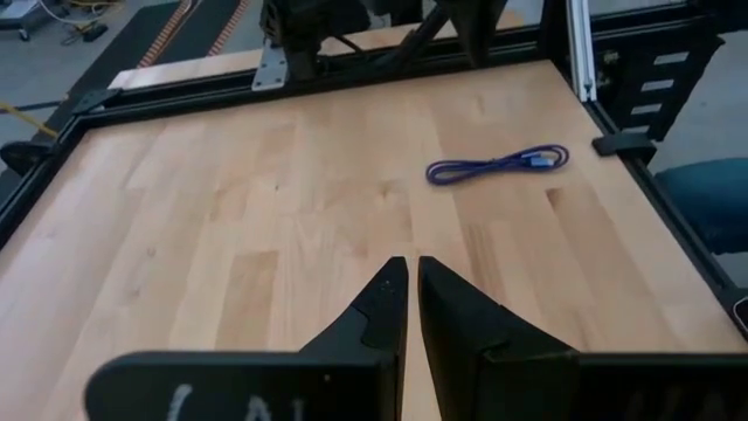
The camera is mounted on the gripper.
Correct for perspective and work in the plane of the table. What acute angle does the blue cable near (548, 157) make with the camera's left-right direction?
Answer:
Around 5°.
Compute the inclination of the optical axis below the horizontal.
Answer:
Around 49°.
